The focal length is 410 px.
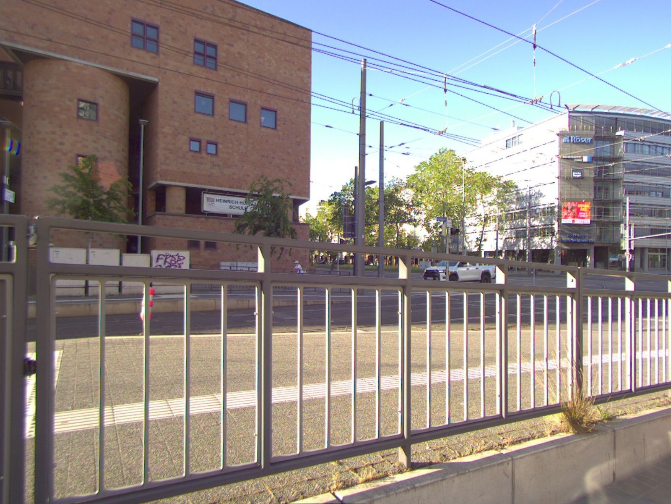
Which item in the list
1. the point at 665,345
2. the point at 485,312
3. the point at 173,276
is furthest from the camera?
the point at 173,276

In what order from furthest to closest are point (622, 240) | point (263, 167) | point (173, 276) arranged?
point (622, 240), point (263, 167), point (173, 276)

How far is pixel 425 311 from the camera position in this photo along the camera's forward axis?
1100cm

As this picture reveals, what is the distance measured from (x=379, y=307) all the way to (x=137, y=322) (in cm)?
649

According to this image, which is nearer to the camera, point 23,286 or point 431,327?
point 431,327

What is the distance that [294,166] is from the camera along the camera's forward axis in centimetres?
3377

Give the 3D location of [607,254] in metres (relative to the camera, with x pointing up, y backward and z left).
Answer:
(-0.43, -69.21, -44.71)

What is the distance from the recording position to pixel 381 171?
30.9m

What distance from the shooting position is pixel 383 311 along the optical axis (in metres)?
10.8

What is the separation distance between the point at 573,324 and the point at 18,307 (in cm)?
1225

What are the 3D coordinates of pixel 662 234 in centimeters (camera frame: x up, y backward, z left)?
(285, -7002, -5429)

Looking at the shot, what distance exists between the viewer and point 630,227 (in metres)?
67.7

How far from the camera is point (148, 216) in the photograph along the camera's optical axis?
29.1 meters

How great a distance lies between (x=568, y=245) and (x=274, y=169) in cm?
6062

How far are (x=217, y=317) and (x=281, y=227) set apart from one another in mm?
18037

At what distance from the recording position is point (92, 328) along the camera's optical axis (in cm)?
780

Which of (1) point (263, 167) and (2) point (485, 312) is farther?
(1) point (263, 167)

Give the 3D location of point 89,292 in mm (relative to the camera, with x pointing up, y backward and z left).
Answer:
(-1164, -12003, 7280)

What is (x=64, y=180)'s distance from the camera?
24.6 metres

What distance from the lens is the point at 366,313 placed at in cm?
1057

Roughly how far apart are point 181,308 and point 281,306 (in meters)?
2.69

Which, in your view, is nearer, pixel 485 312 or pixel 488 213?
pixel 485 312

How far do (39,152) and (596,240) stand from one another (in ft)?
244
